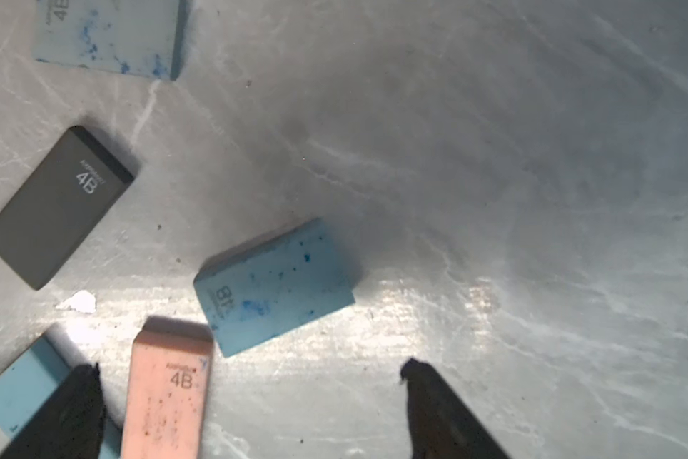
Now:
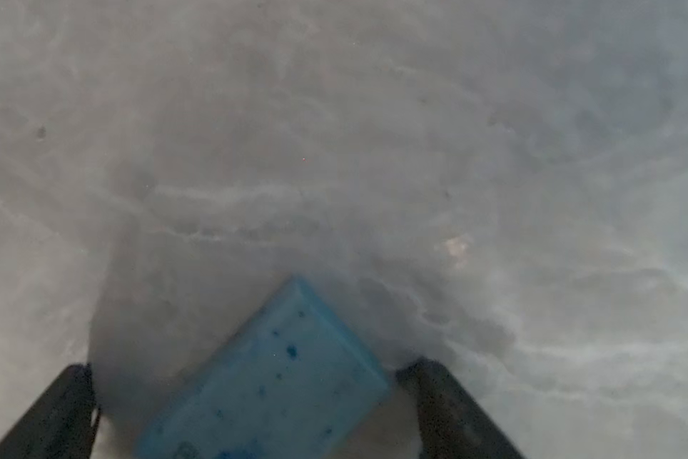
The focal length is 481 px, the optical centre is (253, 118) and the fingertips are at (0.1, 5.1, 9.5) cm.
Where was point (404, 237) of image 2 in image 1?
[451, 220]
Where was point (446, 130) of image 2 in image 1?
[496, 164]
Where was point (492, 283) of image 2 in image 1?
[496, 266]
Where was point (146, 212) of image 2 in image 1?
[297, 152]
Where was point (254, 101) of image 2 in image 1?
[384, 107]
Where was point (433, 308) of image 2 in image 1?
[455, 270]
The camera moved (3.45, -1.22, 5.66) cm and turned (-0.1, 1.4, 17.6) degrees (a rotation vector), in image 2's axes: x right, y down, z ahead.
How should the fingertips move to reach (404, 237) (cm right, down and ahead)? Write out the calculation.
In image 1: (451, 220)
Lens distortion: small
With the camera's turn undone = (451, 220) rotated by (0.1, -1.4, -17.6) degrees = (459, 156)
Parallax in y = 156 - 237 = -81 px
Pixels from centre = 156 - 118 = 38 px
Depth = (focal length * move down - pixels from centre * move ahead) / parallax = (481 * (-1.22) - 38 * 5.66) / (-81) = (-586.82 - 215.08) / (-81) = -801.9 / (-81) = 9.9 cm
Right of the camera = (x - centre x) * depth / focal length = (404 - 253) * 9.9 / 481 = 3.1 cm
Down from the camera = (y - centre y) * depth / focal length = (237 - 118) * 9.9 / 481 = 2.4 cm
Offset = (right, down, depth) - fingertips = (3.1, 2.4, 9.9) - (0.1, 5.1, 9.5) = (3.0, -2.7, 0.4) cm
Would the fingertips close on that exact spot? no
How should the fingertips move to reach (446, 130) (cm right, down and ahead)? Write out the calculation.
In image 1: (496, 164)
Lens distortion: small, but non-square pixels can throw off triangulation
Estimated depth ≈ 9.4 cm
Right of the camera = (x - centre x) * depth / focal length = (446 - 253) * 9.4 / 481 = 3.8 cm
Down from the camera = (y - centre y) * depth / focal length = (130 - 118) * 9.4 / 481 = 0.2 cm
Offset = (right, down, depth) - fingertips = (3.8, 0.2, 9.4) - (0.1, 5.1, 9.5) = (3.7, -4.9, -0.1) cm
Would the fingertips close on that exact spot? no
